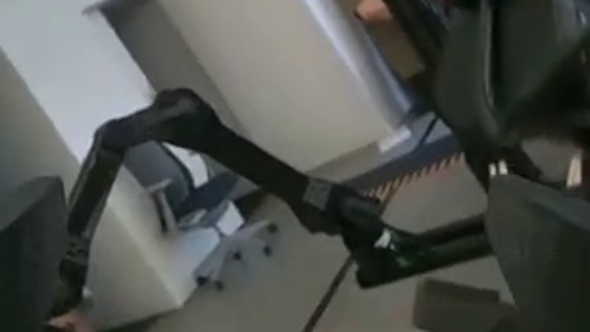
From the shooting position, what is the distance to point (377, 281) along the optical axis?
91.8 centimetres

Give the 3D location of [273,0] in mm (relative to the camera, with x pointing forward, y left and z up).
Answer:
(4402, 155, 1183)

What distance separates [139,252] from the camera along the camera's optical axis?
13.482 feet

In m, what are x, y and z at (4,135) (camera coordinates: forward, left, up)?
(3.887, 1.874, 0.191)

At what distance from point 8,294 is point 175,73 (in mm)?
4703

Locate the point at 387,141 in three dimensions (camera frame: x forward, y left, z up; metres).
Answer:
(4.581, -0.649, 0.188)

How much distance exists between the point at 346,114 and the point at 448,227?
3.79m

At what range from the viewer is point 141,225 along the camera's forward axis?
13.584 ft

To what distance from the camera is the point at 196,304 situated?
13.665 ft

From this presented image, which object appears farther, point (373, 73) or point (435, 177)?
point (373, 73)

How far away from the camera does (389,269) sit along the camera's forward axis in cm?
90.5

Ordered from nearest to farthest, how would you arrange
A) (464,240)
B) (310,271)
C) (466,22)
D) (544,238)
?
1. (544,238)
2. (466,22)
3. (464,240)
4. (310,271)

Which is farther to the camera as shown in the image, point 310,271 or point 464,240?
point 310,271

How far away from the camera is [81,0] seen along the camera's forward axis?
166.95 inches

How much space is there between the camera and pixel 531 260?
0.332 feet

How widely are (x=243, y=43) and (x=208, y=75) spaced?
0.41m

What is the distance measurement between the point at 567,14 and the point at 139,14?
4.68 m

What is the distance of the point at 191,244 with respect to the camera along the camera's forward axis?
4386mm

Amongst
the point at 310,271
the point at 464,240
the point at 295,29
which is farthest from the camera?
the point at 295,29

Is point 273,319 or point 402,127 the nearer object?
point 273,319

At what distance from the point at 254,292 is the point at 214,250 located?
0.77 metres

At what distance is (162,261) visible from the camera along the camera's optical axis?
164.76 inches

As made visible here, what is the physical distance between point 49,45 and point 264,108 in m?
1.65
